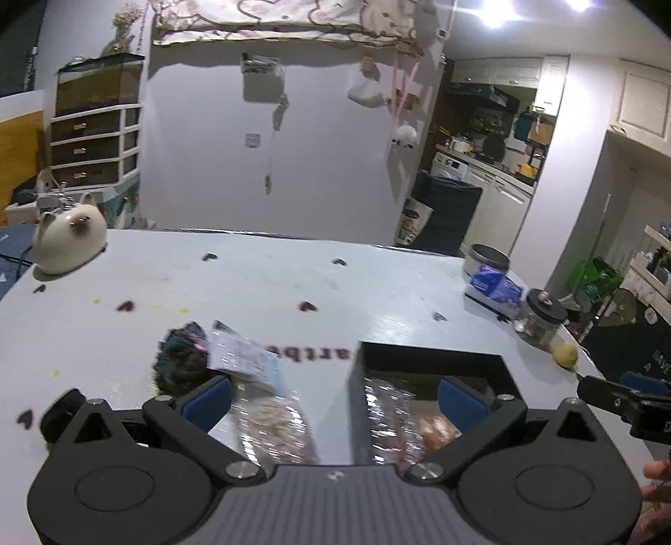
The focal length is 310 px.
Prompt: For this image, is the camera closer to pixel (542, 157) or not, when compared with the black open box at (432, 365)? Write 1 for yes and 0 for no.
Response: 0

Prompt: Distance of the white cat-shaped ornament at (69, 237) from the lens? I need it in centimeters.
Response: I'd estimate 40.6 centimeters.

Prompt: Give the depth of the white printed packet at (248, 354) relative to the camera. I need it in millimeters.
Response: Looks like 343 millimeters.

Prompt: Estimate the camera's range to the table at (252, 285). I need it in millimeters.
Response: Approximately 508 millimeters.

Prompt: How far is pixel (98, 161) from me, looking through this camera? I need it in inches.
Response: Depth: 29.7 inches.

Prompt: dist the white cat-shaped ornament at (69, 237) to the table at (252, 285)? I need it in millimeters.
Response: roughly 372 millimeters

